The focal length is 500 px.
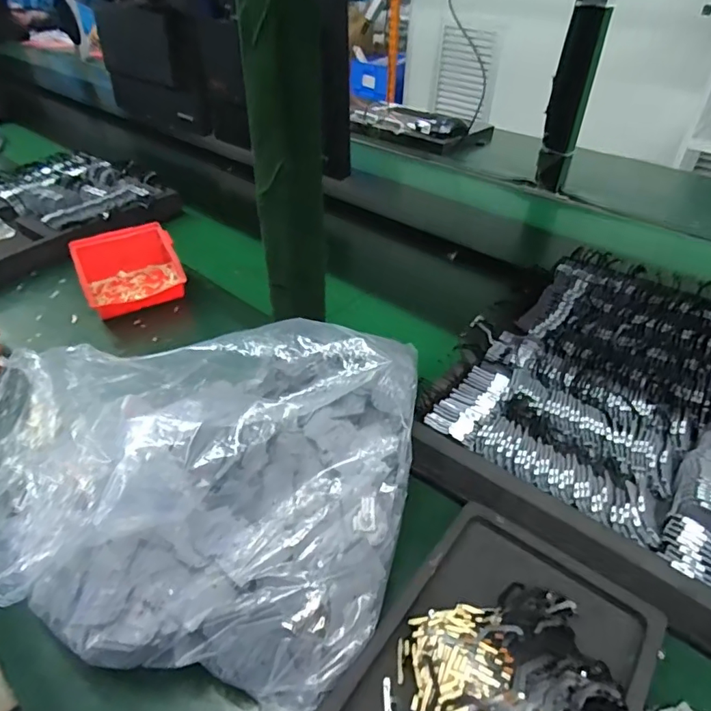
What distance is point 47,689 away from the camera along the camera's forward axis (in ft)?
1.095

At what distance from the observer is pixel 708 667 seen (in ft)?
1.129

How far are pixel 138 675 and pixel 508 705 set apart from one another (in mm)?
242

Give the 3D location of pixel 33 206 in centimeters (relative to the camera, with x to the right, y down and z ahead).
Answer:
(-63.1, -29.1, 98.4)

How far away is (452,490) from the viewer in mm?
436

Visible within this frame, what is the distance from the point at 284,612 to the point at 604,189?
207.9 cm

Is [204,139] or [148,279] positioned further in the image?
[204,139]

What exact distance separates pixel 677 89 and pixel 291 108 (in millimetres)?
2032

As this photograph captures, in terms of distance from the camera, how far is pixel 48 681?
13.25 inches

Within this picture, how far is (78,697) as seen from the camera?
0.330 meters

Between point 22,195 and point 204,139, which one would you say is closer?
point 22,195

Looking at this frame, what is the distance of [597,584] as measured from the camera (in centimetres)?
37.5

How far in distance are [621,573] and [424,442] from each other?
6.79 inches

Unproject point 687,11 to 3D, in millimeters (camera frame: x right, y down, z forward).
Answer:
(1118, -1157, 1695)

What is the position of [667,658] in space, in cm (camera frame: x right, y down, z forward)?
(21.5, 20.9, 34.7)

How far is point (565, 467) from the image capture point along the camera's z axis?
417mm

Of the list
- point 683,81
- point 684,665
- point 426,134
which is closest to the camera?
point 684,665

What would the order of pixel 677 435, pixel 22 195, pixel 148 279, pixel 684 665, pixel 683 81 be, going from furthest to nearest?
1. pixel 683 81
2. pixel 22 195
3. pixel 148 279
4. pixel 677 435
5. pixel 684 665

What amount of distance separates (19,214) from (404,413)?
3.187 feet

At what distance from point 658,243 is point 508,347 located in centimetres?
58.3

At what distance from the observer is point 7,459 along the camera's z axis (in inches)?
18.76

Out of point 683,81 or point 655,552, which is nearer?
point 655,552

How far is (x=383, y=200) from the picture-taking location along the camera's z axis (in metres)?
1.096
